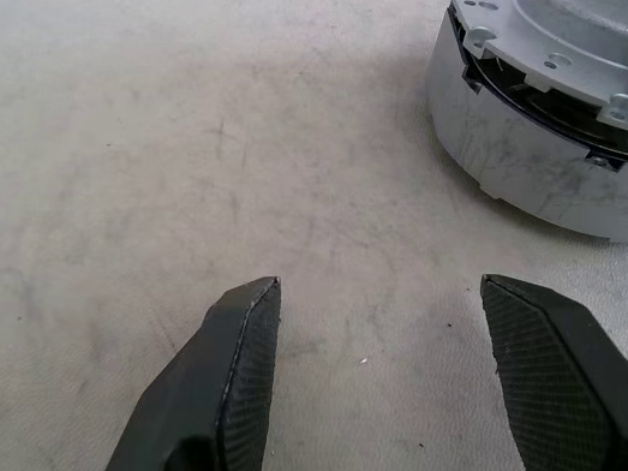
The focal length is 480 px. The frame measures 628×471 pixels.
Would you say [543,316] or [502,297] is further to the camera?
[502,297]

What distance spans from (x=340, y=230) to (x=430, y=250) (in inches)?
0.83

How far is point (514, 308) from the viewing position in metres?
0.098

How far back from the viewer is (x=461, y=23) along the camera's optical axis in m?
0.110

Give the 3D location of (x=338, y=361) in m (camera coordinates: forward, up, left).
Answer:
(0.087, -0.023, -0.005)

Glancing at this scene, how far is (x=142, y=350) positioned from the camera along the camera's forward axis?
8.6cm

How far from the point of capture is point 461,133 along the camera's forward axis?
11.3 centimetres

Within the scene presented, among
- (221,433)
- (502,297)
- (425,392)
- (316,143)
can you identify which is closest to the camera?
(221,433)

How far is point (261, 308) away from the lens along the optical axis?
0.308 ft

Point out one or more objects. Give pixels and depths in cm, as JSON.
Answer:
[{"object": "motor housing", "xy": [569, 188], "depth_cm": 9.4}]

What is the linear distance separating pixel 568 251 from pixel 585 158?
0.076 feet

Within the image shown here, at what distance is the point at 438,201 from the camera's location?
0.384ft

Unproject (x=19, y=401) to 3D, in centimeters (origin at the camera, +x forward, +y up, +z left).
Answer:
(8.3, -3.0, 5.2)

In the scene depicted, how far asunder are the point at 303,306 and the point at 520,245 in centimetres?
5.1

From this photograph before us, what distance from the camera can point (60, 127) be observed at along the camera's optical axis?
12.7 centimetres

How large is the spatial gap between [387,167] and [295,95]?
37 mm

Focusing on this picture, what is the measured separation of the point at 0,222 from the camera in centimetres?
10.8
